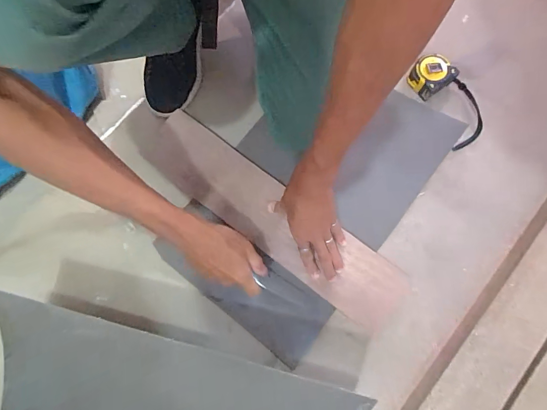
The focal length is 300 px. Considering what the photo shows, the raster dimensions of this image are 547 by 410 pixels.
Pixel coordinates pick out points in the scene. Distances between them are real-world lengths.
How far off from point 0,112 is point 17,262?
350mm

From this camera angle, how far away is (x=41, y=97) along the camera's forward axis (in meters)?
0.282

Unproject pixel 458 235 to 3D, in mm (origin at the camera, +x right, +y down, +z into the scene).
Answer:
(306, 50, 504)

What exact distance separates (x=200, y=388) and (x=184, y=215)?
0.853ft

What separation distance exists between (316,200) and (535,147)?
0.440 meters

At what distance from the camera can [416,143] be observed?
534 millimetres

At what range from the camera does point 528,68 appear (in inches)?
24.51

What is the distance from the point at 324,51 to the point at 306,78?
40mm

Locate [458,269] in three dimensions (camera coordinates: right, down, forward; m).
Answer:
(0.298, 0.104, 0.492)

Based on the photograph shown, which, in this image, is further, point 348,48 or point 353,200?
point 353,200

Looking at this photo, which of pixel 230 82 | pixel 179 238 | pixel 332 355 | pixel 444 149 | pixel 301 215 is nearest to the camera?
pixel 179 238

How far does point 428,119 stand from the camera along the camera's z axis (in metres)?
0.560

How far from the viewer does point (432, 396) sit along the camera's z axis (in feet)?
1.412

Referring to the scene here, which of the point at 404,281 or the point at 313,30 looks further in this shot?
the point at 404,281

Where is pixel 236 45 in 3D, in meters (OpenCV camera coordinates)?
(-0.073, -0.315, 0.601)

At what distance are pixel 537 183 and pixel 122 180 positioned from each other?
2.103ft

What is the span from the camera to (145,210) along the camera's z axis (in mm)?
346

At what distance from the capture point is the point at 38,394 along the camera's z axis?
0.429 m

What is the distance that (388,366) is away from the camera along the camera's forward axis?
46.4cm

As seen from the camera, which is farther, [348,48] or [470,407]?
[470,407]

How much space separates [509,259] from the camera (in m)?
0.471

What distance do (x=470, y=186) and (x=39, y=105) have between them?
0.615 meters

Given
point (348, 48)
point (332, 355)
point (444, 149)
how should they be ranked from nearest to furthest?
point (348, 48), point (332, 355), point (444, 149)
